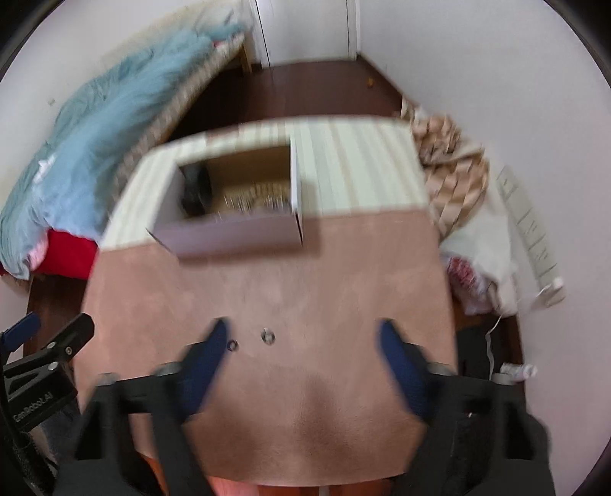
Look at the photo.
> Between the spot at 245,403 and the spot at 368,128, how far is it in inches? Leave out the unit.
18.6
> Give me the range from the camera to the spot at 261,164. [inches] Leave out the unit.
12.1
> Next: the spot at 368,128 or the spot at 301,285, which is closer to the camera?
spot at 301,285
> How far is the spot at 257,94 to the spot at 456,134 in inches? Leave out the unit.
54.9
